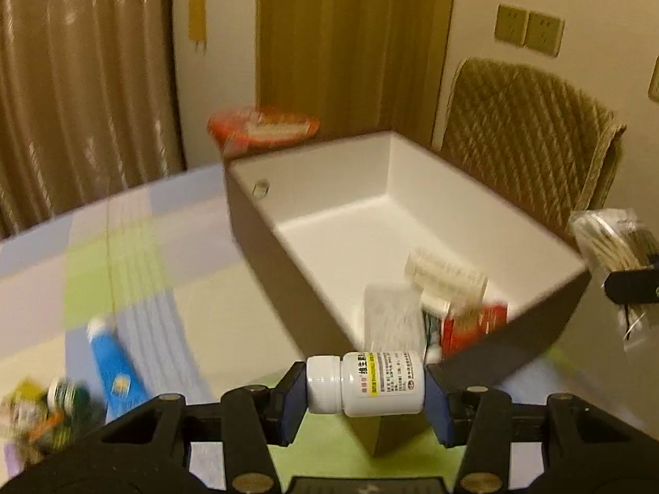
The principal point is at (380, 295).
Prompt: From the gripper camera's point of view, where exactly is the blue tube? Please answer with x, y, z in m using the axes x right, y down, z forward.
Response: (-0.215, 0.098, 0.286)

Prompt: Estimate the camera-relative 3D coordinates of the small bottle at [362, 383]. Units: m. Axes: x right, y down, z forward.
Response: (-0.002, 0.037, 0.132)

